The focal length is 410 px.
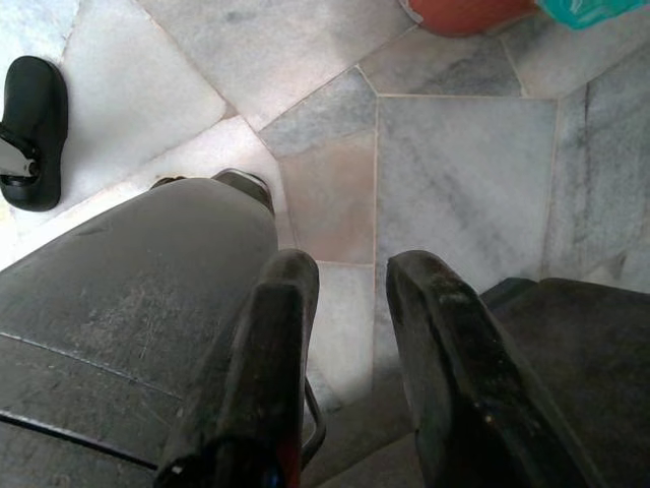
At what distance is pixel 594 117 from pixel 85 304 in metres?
0.756

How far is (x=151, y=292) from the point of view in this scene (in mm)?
109

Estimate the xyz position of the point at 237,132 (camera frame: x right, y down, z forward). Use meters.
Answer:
(-0.127, -0.149, 0.577)

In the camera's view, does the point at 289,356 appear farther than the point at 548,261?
No

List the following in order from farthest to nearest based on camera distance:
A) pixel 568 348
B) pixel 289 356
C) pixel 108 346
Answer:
pixel 568 348 > pixel 108 346 > pixel 289 356

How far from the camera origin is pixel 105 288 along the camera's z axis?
0.345 feet

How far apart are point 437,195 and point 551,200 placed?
0.651 ft

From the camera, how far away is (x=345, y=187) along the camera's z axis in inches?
24.13

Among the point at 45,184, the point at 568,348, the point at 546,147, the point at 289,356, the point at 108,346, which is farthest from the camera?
the point at 546,147

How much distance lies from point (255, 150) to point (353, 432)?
1.297 feet

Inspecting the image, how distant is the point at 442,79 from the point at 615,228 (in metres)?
0.402

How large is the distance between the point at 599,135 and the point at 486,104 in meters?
0.204

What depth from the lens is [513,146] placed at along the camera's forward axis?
634 mm

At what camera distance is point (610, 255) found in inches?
27.94

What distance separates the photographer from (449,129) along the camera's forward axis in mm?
613

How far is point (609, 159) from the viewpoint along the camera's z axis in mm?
668

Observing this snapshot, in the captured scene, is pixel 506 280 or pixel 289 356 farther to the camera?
pixel 506 280

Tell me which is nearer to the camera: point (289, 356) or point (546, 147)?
point (289, 356)

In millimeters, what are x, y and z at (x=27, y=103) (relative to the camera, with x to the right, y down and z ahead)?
(-381, -172, 517)

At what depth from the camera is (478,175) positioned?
0.636 meters

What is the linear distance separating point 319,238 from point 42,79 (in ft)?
1.376

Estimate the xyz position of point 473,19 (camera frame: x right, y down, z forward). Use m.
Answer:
(0.179, -0.269, 0.505)

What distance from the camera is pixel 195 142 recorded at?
57.3 cm
